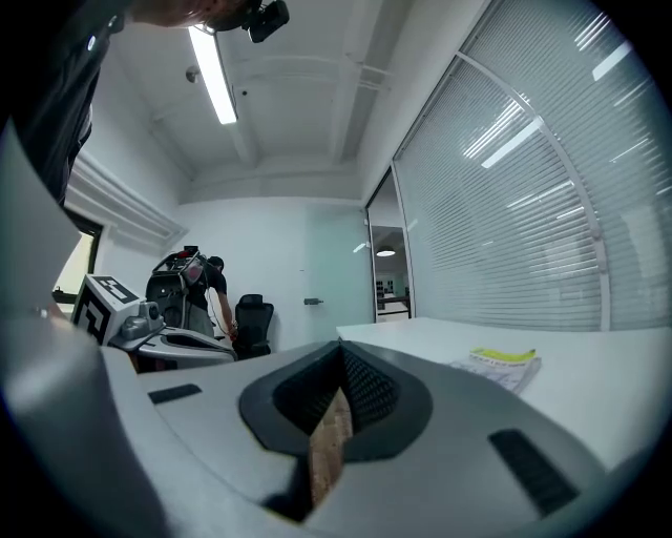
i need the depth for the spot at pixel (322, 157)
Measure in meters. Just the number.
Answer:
2.44
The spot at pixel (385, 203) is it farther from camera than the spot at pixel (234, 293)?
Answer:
yep
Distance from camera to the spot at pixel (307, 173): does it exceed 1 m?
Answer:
yep
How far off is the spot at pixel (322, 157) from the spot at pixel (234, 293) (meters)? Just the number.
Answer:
2.55
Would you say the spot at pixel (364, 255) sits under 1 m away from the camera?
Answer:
nope
